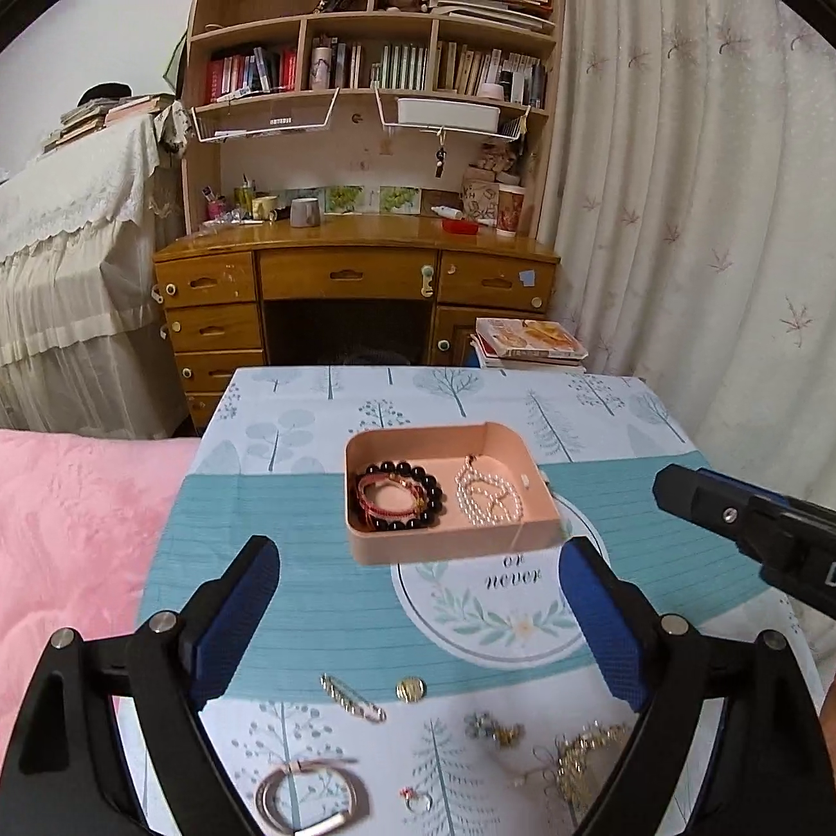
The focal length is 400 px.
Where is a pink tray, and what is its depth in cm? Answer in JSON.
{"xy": [454, 547], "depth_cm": 31.9}
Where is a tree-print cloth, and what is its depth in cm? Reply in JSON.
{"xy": [301, 579], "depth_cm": 30.7}
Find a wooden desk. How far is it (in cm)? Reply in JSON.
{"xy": [352, 276], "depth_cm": 100.2}
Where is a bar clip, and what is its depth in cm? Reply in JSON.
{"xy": [352, 697], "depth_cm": 23.4}
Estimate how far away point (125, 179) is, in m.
0.763
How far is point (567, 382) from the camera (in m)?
0.576
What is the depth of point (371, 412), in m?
0.483
